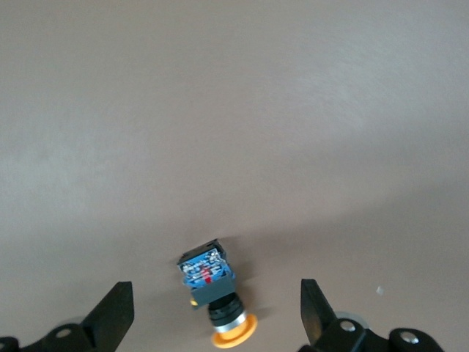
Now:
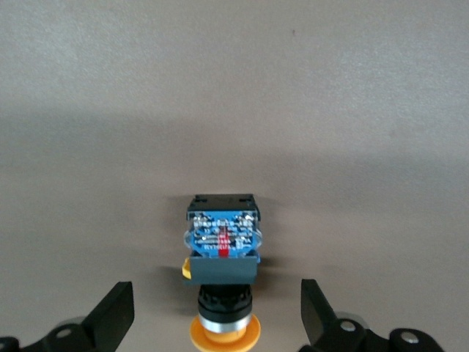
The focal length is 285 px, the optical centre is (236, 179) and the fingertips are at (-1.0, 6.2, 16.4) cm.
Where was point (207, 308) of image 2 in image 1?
[215, 319]
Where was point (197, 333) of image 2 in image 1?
[217, 338]
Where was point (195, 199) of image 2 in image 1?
[182, 256]
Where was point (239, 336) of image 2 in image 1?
[243, 328]
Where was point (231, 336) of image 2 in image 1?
[237, 331]
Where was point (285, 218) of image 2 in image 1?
[243, 244]
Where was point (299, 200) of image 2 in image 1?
[246, 229]
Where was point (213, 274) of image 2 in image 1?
[208, 296]
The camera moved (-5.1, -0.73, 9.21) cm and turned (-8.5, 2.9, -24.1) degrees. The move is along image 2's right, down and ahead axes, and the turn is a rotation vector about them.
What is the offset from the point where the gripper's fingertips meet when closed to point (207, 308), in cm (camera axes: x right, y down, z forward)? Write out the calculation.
Same point in image 1: (215, 319)
Lens distortion: small
With the camera's turn undone = (215, 319) rotated by (8.5, -2.9, 24.1) degrees = (158, 250)
Disparity in y = 250 - 308 = -58 px
Pixels from centre = 250 - 179 = 71 px
Depth = (focal length × move down - pixels from centre × move ahead) / disparity = (285 × (-0.73) - 71 × 9.21) / (-58) = (-208.05 - 653.91) / (-58) = -861.96 / (-58) = 14.9 cm
Right of the camera = (x - centre x) × depth / focal length = (207 - 236) × 14.9 / 285 = -1.5 cm
Down from the camera = (y - centre y) × depth / focal length = (308 - 179) × 14.9 / 285 = 6.7 cm
Offset = (right, down, depth) - fingertips = (-1.5, 6.7, 14.9) - (-1.0, 6.2, 16.4) = (-0.5, 0.5, -1.5) cm
Would the fingertips close on that exact spot? yes
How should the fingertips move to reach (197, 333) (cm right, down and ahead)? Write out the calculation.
Same point in image 1: (217, 338)
Lens distortion: small
With the camera's turn undone = (217, 338) rotated by (8.5, -2.9, 24.1) degrees = (153, 266)
Disparity in y = 266 - 333 = -67 px
Pixels from centre = 266 - 179 = 87 px
Depth = (focal length × move down - pixels from centre × move ahead) / disparity = (285 × (-0.73) - 87 × 9.21) / (-67) = (-208.05 - 801.27) / (-67) = -1009.32 / (-67) = 15.1 cm
Right of the camera = (x - centre x) × depth / focal length = (197 - 236) × 15.1 / 285 = -2.1 cm
Down from the camera = (y - centre y) × depth / focal length = (333 - 179) × 15.1 / 285 = 8.2 cm
Offset = (right, down, depth) - fingertips = (-2.1, 8.2, 15.1) - (-1.0, 6.2, 16.4) = (-1.1, 2.0, -1.3) cm
Would the fingertips close on that exact spot? no
